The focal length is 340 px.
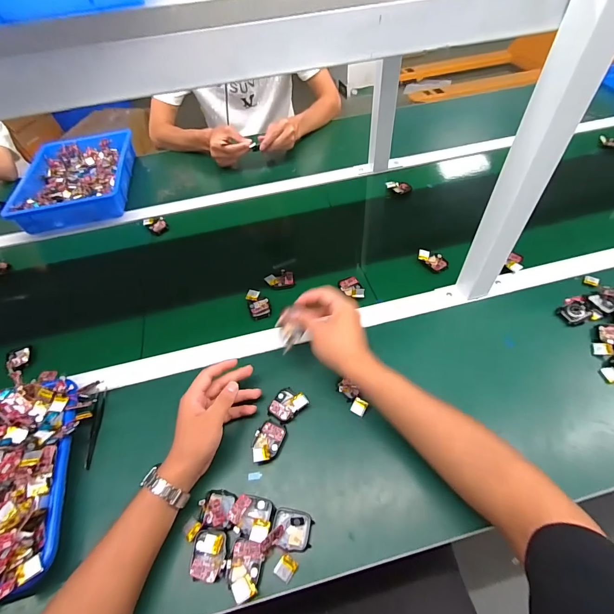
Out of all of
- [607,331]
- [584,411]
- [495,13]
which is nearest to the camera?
[495,13]

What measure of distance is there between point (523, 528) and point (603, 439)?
0.713ft

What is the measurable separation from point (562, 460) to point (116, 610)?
52.0 cm

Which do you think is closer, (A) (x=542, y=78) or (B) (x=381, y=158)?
(A) (x=542, y=78)

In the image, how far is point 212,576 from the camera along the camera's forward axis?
0.36 meters

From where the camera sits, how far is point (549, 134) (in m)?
0.36

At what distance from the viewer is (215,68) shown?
29.2cm

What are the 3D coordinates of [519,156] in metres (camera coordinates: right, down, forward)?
(0.249, -0.176, 0.397)

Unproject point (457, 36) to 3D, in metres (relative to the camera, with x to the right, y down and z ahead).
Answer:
(0.137, -0.246, 0.309)

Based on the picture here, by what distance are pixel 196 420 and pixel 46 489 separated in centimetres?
19.9

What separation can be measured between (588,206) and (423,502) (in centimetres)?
135.0

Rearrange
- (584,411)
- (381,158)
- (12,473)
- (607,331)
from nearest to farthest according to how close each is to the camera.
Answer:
(12,473) → (584,411) → (607,331) → (381,158)

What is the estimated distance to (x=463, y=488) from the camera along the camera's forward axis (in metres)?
0.35

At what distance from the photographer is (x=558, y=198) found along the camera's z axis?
50.04 inches

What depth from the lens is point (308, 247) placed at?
1329mm

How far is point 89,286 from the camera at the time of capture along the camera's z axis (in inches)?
48.37

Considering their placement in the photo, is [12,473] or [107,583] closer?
[107,583]

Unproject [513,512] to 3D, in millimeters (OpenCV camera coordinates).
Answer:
(195, 194, 319)

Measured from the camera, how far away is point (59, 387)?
0.47 m

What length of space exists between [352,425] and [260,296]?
10.72 inches

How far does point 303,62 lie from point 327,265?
110.2cm

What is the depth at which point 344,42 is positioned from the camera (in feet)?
0.95

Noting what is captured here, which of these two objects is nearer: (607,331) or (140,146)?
(607,331)
